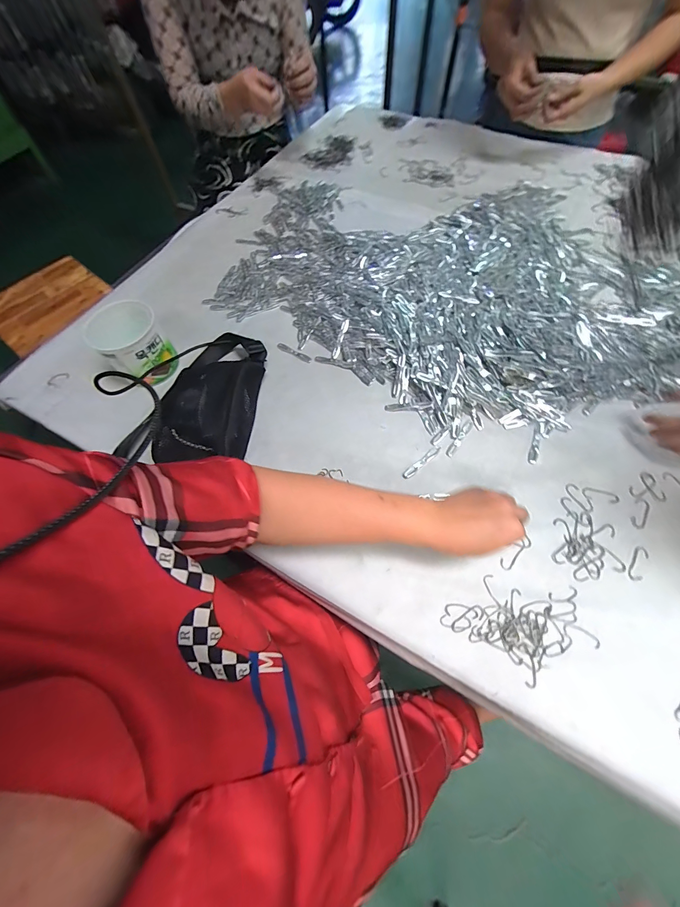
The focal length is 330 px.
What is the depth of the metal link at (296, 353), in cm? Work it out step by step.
Endpoints: (277, 344), (311, 361)
Physical span ~ 6.4 cm
Span in the image = sqrt((311 - 277)**2 + (361 - 344)**2) = 38 px
Depth = focal length * physical span / span in the image = 330 * 6.4 / 38 = 55.6 cm
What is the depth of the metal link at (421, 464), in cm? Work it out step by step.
Endpoints: (403, 478), (439, 447)
Physical span ~ 6.5 cm
Span in the image = sqrt((439 - 403)**2 + (478 - 447)**2) = 48 px
Depth = focal length * physical span / span in the image = 330 * 6.5 / 48 = 44.7 cm
